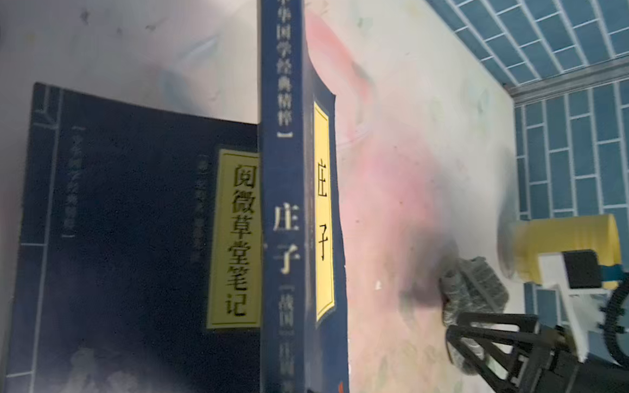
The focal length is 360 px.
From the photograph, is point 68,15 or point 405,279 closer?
point 68,15

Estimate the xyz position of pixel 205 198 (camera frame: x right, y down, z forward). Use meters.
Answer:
(-0.060, 0.001, 0.192)

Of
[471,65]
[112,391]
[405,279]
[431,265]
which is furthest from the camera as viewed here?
[471,65]

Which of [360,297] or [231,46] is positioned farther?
[360,297]

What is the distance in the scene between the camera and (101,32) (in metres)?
0.217

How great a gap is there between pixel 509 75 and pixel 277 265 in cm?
89.2

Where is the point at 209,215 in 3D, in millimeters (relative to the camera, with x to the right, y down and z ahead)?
(-58, 10, 193)

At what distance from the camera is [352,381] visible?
362mm

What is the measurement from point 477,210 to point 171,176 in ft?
1.885

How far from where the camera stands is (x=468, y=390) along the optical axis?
55.4 cm

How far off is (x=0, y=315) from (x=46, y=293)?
46 millimetres

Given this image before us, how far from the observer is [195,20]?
0.874ft

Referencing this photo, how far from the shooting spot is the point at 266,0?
9.1 cm

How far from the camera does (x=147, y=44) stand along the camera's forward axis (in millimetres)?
238

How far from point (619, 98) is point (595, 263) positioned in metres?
0.618

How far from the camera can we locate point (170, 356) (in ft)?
0.592

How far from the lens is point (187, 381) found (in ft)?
0.604

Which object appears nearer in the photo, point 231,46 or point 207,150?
point 207,150

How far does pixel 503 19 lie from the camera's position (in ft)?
2.152

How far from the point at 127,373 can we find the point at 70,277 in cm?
5.0

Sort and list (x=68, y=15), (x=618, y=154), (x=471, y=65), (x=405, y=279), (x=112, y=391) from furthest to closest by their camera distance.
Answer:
(x=618, y=154) → (x=471, y=65) → (x=405, y=279) → (x=68, y=15) → (x=112, y=391)

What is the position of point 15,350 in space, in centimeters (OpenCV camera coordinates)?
(-12.5, 6.0, 14.3)

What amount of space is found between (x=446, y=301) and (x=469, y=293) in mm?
32
